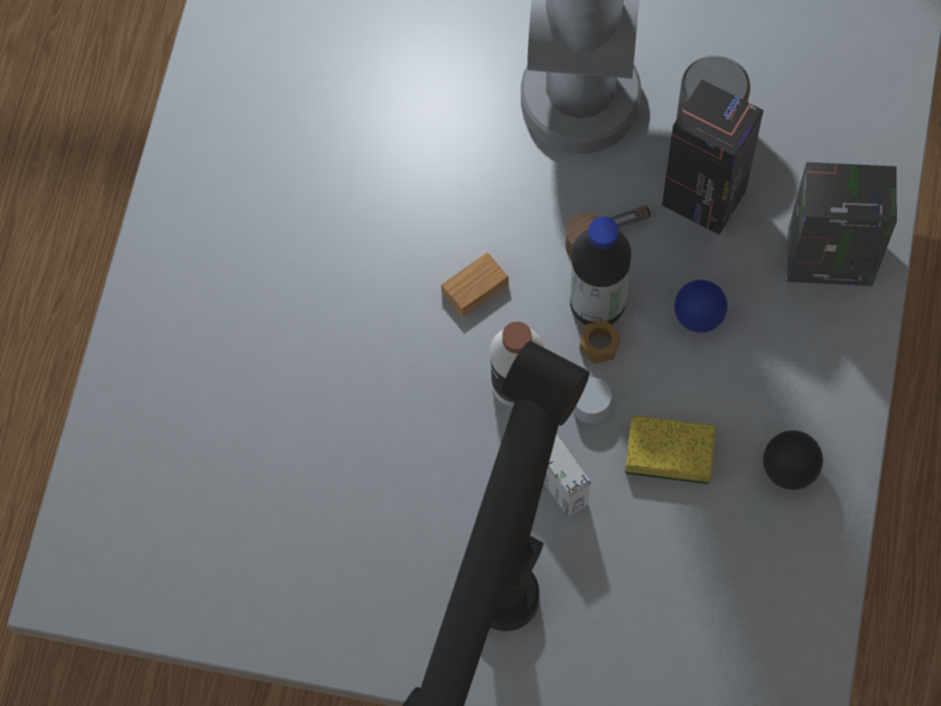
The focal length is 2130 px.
- If I'm looking through this camera, how far away is the surface at (629, 693) (meters)? Just the number.
= 2.14
- If I'm looking through this camera, how far away is the surface at (910, 292) (meters)? Just the number.
= 3.18
- If I'm looking through this camera, how far away is the battery at (632, 216) (meters)? Just the number.
= 2.32
